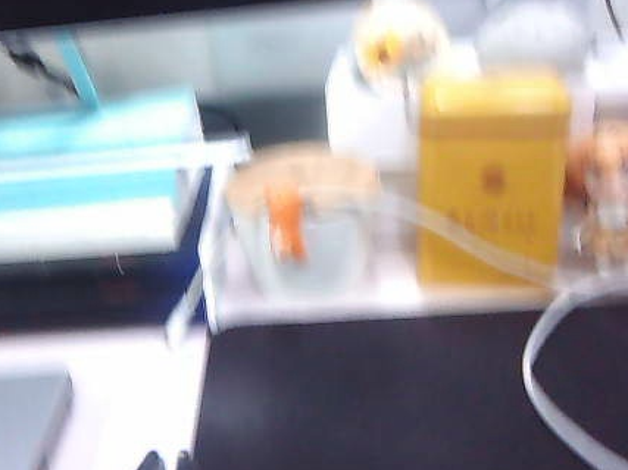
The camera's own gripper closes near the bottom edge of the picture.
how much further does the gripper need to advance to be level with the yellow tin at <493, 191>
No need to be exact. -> 29 cm
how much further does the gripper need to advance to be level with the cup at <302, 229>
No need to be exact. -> 28 cm
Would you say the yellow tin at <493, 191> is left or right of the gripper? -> Right
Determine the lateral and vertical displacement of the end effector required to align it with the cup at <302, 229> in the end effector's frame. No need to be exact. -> Right 4 cm and down 14 cm
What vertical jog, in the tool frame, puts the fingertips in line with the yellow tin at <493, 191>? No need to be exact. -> Down 13 cm
